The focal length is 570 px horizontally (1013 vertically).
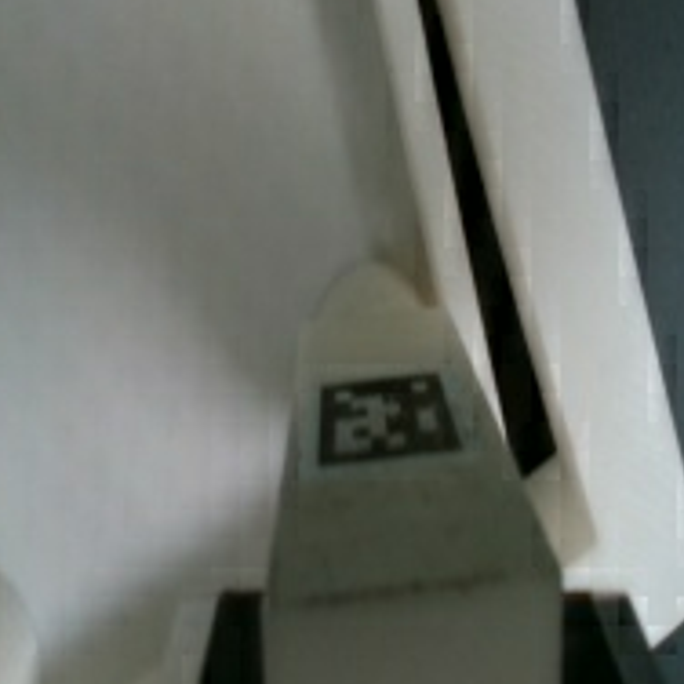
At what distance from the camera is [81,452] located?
13.0 centimetres

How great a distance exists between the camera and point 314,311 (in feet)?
0.409

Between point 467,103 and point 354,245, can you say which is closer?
point 467,103

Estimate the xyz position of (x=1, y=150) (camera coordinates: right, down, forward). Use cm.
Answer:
(-7.7, -2.4, 13.3)

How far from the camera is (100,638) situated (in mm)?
135

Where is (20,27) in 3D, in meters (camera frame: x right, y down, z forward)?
(-0.073, -0.040, 0.134)

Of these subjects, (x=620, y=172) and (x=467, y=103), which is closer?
(x=467, y=103)

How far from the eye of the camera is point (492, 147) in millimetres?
113

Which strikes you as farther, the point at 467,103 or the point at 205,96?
the point at 205,96

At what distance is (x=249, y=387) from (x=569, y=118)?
0.240ft

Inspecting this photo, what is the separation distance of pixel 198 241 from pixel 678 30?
0.373 feet

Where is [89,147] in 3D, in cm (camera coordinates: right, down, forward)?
(-5.5, -2.4, 12.7)

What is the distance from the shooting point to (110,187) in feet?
0.412

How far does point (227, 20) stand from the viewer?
13.2 centimetres

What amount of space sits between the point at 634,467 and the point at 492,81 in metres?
0.056

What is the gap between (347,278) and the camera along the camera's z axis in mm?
132

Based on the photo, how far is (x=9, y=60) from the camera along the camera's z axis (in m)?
0.134

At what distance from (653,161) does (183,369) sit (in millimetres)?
114

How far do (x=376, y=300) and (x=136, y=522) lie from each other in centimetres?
6.1

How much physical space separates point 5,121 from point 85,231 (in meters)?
0.027

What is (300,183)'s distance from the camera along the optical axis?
136 mm
